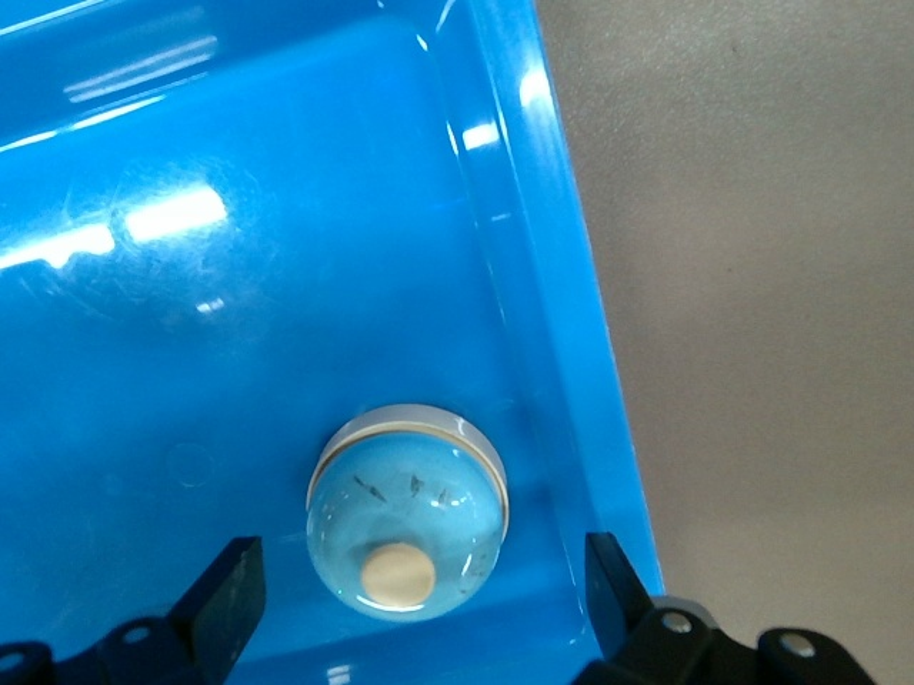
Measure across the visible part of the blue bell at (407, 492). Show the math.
Actual size ≈ 6.2 cm
Edge pixels: (407, 404), (407, 622)
Size in pixels = 622 − 404 = 218 px
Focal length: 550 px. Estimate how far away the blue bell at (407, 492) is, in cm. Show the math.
Distance from the camera = focal length × actual size / size in pixels = 550 × 6.2 / 218 = 15.6 cm
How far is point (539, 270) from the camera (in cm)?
13.5
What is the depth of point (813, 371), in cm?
17.5
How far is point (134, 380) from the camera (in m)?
0.173
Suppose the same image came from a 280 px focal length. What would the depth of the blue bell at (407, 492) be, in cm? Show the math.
Distance from the camera = focal length × actual size / size in pixels = 280 × 6.2 / 218 = 8.0 cm
